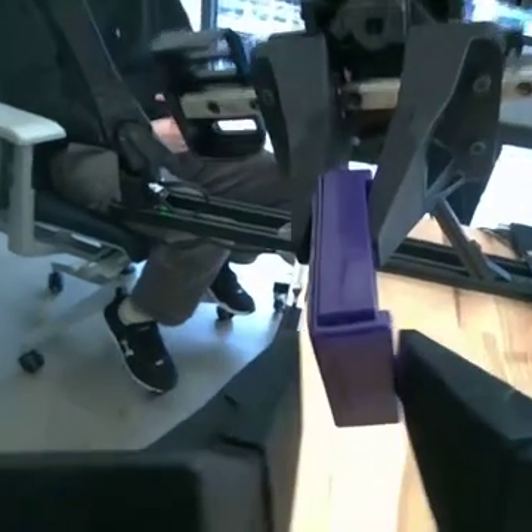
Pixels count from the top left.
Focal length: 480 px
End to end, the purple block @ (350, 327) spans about 0.069 meters.
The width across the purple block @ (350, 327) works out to 0.014 meters.
